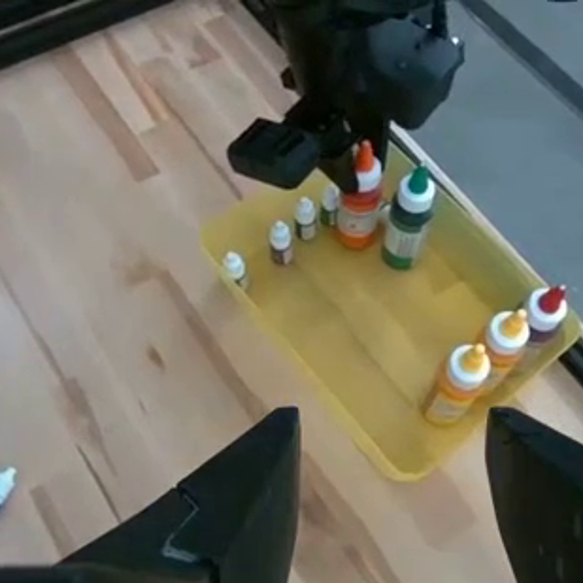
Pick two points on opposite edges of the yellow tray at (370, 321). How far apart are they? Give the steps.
Real span ≈ 19.1 cm
Edge pixels: (302, 364), (466, 214)
Span in the image = sqrt((466 - 302)^2 + (364 - 214)^2) = 222 px
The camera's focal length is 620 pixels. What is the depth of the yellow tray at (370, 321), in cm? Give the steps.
Depth = focal length * real span / span in the image = 620 * 19.1 / 222 = 53.3 cm
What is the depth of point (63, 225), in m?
0.55
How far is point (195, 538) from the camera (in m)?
0.06
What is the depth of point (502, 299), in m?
0.53
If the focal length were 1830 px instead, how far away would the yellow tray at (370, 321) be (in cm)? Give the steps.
Depth = focal length * real span / span in the image = 1830 * 19.1 / 222 = 157.4 cm
